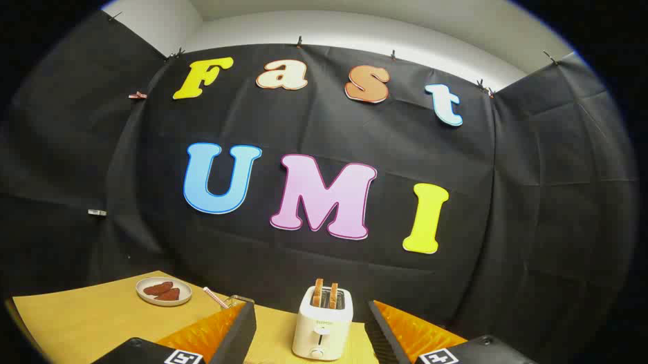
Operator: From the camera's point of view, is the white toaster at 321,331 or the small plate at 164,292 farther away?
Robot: My answer is the small plate.
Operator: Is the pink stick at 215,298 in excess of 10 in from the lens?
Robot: yes
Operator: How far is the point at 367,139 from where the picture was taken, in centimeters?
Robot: Estimated at 82.3 cm.
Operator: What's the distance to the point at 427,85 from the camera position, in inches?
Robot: It's roughly 35.1 in from the lens.
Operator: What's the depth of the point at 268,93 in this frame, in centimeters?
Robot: Close to 88.3 cm.
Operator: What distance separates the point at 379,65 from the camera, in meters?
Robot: About 0.914 m.
